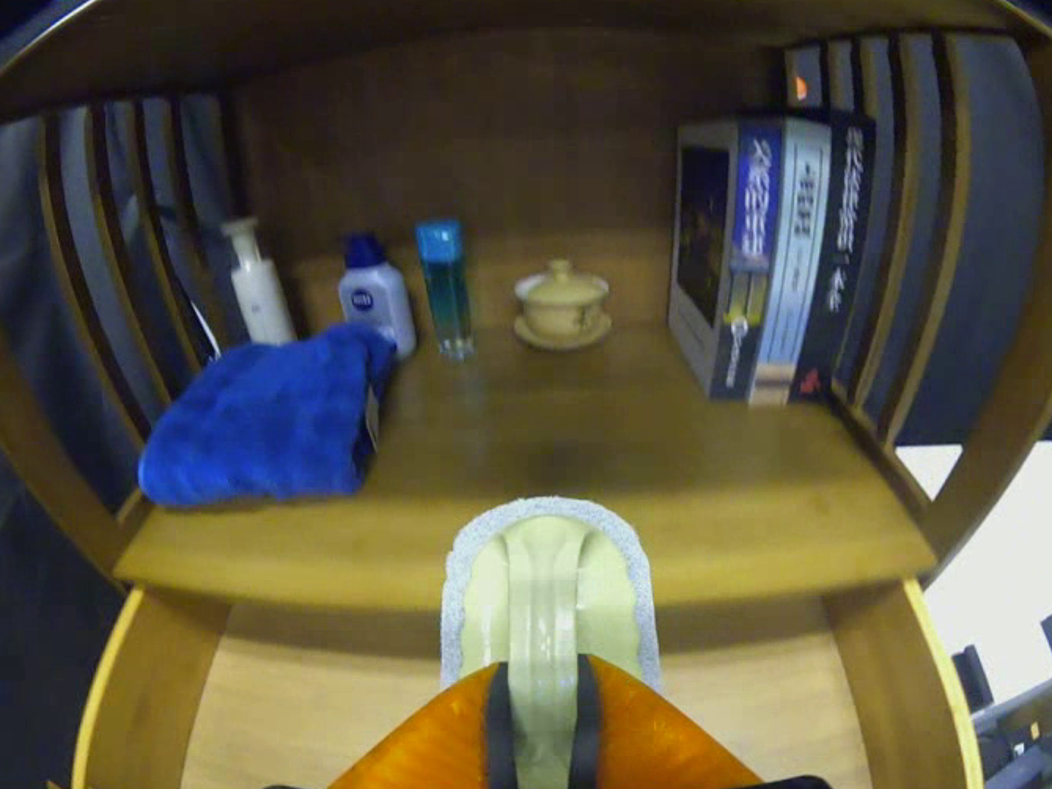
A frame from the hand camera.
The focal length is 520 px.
Prompt: Consider the open drawer at (308, 709). Is the lidded teacup to its right or its left in the image?
Response: right

Prompt: Is the lidded teacup too wide for the robot's fingers, which open to 0.045 m? True or false?
Response: true

Prompt: Relative to the lidded teacup, is the blue towel at (261, 423) on the left or the right in the image?
Response: left

Prompt: Please state whether the open drawer at (308, 709) is down or up from the lidded teacup in the image frame.
Response: down

